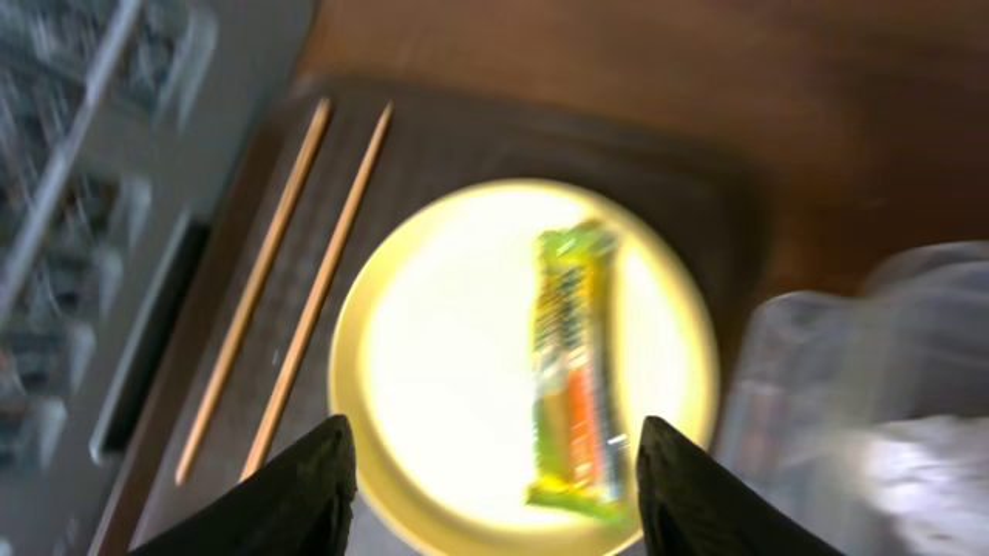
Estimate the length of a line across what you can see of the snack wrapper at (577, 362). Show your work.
True size ≈ 13.3 cm
Edge pixels: (577, 227), (577, 511)
Apparent size = 511 - 227 = 284 px
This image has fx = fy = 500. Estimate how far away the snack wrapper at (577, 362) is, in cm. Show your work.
Depth = focal length * true size / apparent size = 500 * 13.3 / 284 = 23.4 cm
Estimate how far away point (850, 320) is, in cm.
22.3
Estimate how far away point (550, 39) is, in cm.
28.6
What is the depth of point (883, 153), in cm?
23.7
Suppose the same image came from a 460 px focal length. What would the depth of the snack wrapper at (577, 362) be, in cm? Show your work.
Depth = focal length * true size / apparent size = 460 * 13.3 / 284 = 21.5 cm
